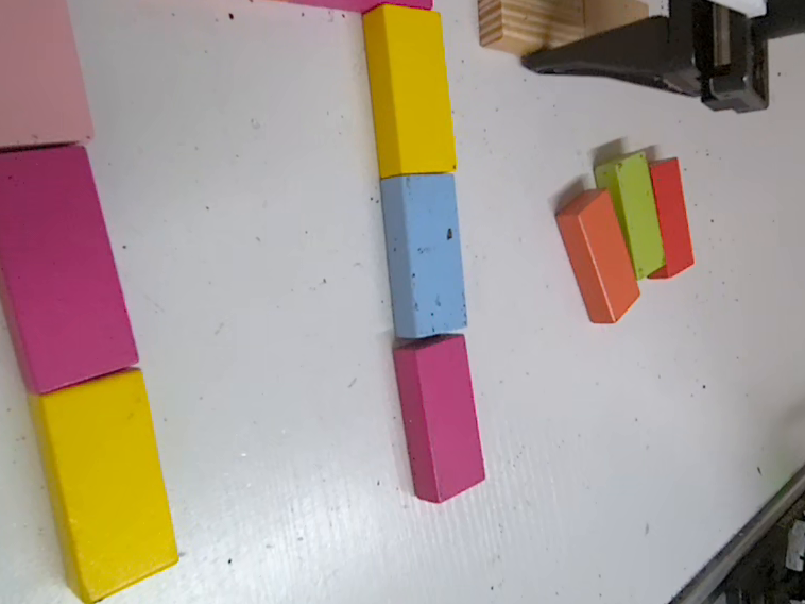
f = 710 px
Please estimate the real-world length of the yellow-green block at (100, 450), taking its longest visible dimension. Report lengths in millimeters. Approximately 56 millimeters.
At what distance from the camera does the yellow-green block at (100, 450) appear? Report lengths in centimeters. Approximately 20.2 centimeters.
